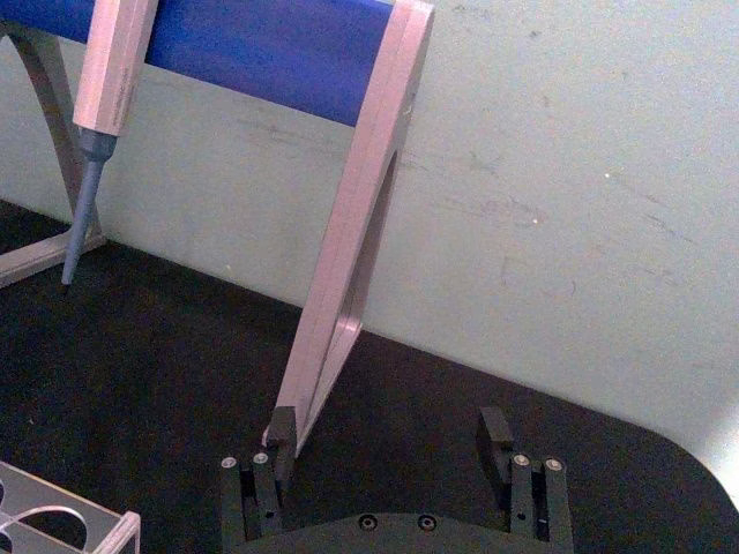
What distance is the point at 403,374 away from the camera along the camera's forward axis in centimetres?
40.1

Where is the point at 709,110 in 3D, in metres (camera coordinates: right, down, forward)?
(0.244, -0.119, 0.321)

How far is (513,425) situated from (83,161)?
0.443 meters

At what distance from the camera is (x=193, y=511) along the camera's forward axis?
25.6 cm

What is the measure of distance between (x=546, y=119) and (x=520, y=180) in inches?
1.94

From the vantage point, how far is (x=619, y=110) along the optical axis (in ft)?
1.091

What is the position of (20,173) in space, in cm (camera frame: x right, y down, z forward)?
(-36.8, -11.0, 47.8)

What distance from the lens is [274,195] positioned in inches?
16.56

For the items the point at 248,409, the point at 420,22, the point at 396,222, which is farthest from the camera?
the point at 396,222

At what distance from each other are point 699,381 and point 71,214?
0.635 meters

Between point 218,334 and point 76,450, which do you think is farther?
point 218,334

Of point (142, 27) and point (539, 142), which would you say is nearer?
point (142, 27)

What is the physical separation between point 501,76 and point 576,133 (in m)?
0.072

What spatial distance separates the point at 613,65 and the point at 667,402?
296mm

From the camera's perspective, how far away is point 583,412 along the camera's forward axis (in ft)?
1.363

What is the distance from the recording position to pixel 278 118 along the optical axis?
0.391 metres

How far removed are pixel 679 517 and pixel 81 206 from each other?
1.543 ft

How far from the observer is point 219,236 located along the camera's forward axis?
0.450 meters

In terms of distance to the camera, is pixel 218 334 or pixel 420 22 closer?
pixel 420 22

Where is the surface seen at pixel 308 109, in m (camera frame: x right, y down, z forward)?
(-0.033, -0.096, 0.258)

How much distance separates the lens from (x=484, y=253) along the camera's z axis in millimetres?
396

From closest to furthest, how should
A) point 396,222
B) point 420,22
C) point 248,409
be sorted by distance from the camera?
point 420,22 → point 248,409 → point 396,222

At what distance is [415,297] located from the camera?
0.425 m
